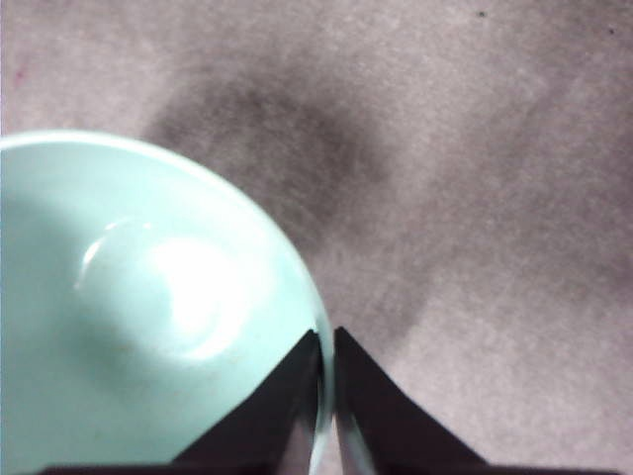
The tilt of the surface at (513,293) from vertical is 90 degrees.
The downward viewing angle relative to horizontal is 72 degrees.
